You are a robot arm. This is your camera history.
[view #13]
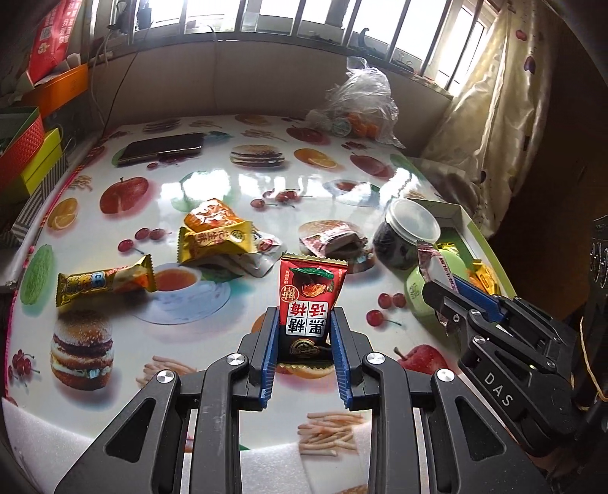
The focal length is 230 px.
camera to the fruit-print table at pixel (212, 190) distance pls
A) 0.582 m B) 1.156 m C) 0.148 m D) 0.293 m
D) 0.293 m

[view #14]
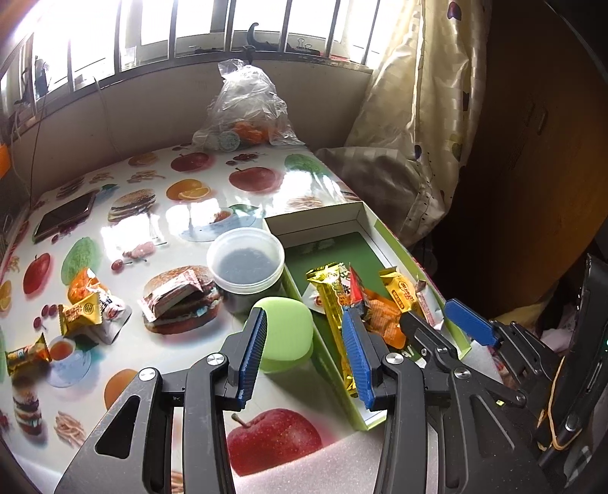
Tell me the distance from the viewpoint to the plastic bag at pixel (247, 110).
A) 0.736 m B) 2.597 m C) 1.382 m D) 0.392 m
D) 0.392 m

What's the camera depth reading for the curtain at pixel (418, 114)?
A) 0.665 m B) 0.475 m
B) 0.475 m

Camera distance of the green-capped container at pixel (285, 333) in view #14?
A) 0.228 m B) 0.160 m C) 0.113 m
B) 0.160 m

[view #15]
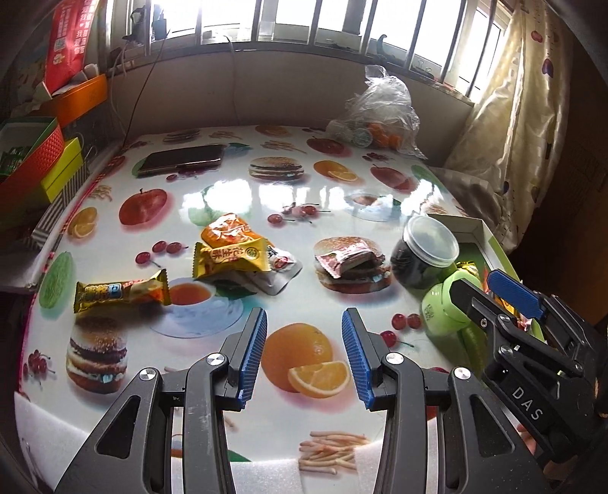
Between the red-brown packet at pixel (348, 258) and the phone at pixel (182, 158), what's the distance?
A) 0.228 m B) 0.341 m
B) 0.341 m

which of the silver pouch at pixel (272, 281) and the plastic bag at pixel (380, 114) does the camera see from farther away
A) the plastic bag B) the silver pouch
A) the plastic bag

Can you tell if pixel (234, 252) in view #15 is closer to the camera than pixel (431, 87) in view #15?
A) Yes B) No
A) Yes

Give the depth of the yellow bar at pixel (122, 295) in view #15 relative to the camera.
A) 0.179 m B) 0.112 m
A) 0.179 m

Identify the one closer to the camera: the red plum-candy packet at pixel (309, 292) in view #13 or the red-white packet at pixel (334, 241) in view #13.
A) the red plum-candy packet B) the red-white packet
A) the red plum-candy packet

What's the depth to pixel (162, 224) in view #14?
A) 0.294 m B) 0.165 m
A) 0.294 m

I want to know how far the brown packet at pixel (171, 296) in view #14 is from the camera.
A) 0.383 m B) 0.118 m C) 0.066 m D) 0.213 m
D) 0.213 m

